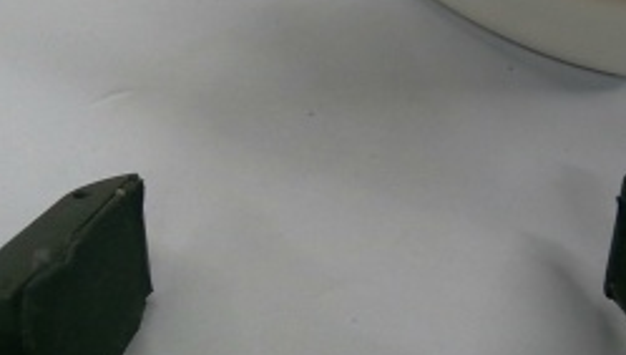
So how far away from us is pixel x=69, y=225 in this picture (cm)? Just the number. 7.3
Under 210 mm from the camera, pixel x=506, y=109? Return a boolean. True
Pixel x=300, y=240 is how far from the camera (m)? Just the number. 0.111
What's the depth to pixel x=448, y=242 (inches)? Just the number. 4.3
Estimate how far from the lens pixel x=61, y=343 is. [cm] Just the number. 6.6
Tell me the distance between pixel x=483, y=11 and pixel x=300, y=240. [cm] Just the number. 6.9
